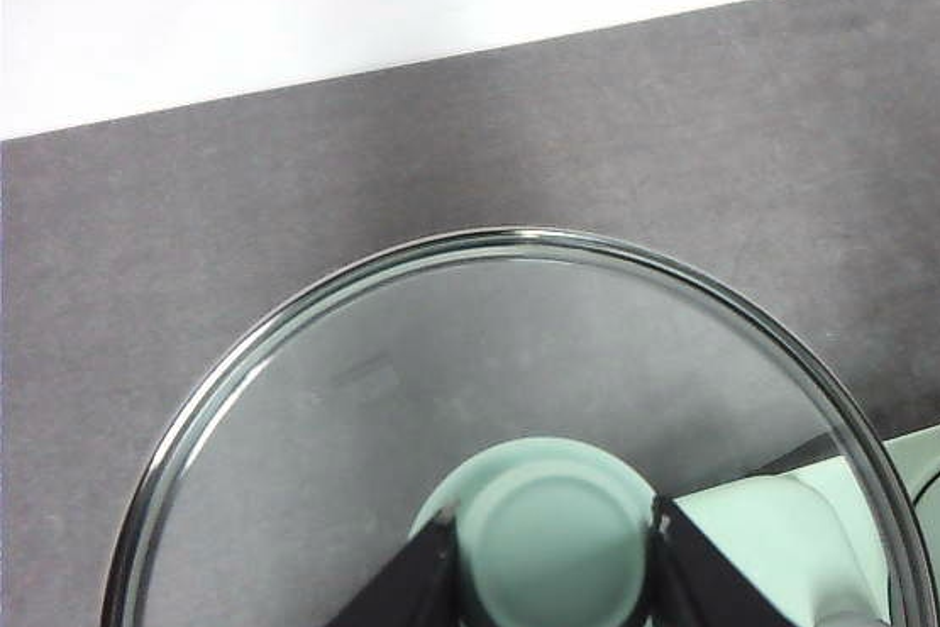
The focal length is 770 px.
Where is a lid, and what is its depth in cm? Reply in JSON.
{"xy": [307, 458], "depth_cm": 38.4}
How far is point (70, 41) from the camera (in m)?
0.395
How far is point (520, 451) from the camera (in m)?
0.119
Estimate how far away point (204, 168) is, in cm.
45.1
